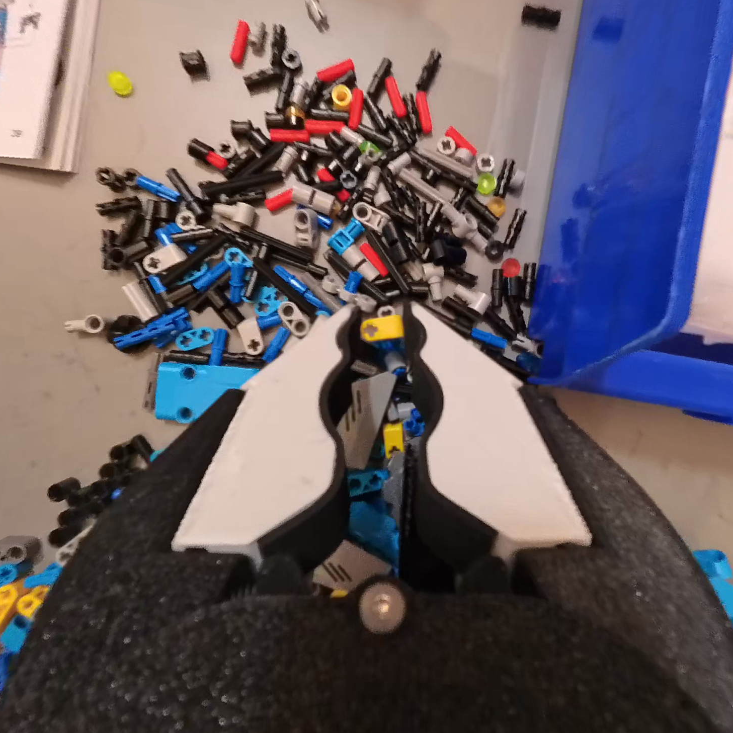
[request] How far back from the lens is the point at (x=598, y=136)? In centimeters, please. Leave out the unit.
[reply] 12.2
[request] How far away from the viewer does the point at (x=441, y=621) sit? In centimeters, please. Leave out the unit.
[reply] 5.1
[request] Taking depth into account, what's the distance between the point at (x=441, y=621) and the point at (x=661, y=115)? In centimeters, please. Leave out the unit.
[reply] 11.0
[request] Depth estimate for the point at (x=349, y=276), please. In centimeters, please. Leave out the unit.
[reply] 16.4
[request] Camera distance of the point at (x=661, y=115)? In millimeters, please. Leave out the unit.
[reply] 85
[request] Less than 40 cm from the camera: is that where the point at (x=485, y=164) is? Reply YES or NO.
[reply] YES
